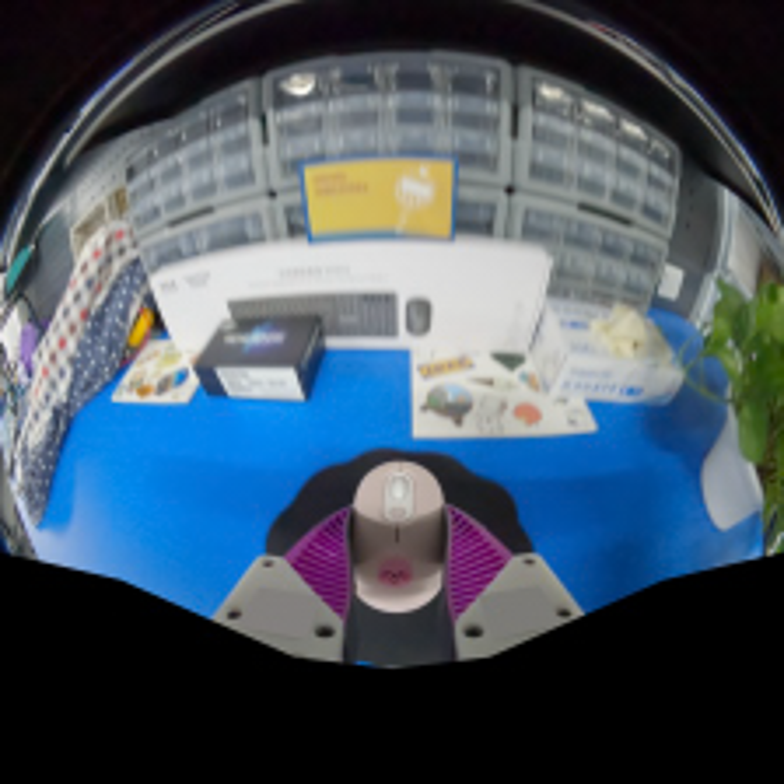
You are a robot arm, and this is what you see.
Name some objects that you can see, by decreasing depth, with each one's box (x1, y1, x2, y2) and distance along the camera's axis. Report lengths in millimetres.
1. sticker sheet: [112, 340, 200, 402]; 382 mm
2. sticker sheet: [410, 346, 598, 438]; 336 mm
3. white keyboard box: [150, 238, 553, 354]; 325 mm
4. black box: [192, 315, 326, 399]; 311 mm
5. tissue box: [532, 304, 682, 402]; 283 mm
6. black mouse pad: [266, 448, 532, 556]; 257 mm
7. yellow card: [301, 158, 458, 242]; 252 mm

